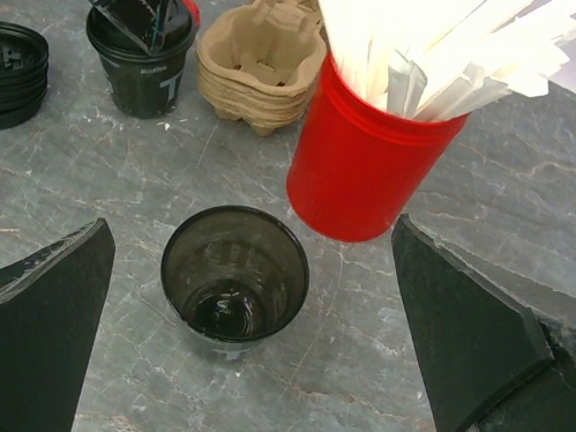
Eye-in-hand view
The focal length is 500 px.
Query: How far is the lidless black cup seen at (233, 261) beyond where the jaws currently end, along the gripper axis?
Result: 10.1cm
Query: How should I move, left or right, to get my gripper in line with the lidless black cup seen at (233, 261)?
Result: left
